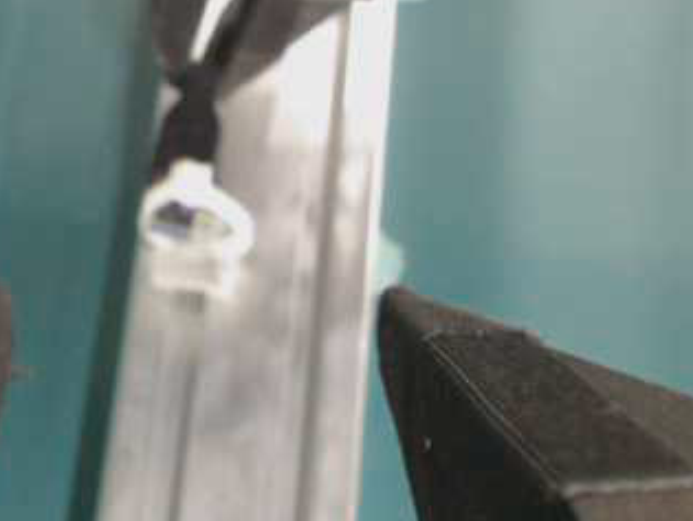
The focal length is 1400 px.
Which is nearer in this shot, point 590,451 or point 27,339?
point 590,451

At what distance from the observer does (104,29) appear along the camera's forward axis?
1.309ft

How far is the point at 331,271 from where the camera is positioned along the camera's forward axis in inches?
14.06

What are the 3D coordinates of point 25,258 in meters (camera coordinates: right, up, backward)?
(-0.085, 0.001, -0.368)

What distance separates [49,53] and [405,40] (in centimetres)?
10.3

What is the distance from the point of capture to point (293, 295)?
353 mm

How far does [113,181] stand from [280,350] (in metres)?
0.07

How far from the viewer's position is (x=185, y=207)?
1.049 ft

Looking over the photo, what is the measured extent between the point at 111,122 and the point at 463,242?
103mm

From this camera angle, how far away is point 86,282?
36.8cm

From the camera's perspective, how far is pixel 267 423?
1.109ft

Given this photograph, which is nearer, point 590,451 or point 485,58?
point 590,451

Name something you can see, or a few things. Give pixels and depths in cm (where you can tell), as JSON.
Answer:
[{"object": "plug", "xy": [192, 122], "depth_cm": 33.7}, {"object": "ring", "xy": [192, 218]}]

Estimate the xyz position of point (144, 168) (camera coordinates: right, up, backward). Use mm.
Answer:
(-56, 25, -383)

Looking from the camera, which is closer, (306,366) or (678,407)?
(678,407)

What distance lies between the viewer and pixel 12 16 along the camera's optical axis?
0.40m

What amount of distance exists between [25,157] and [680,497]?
31.5cm

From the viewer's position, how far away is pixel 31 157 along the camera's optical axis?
38.0cm
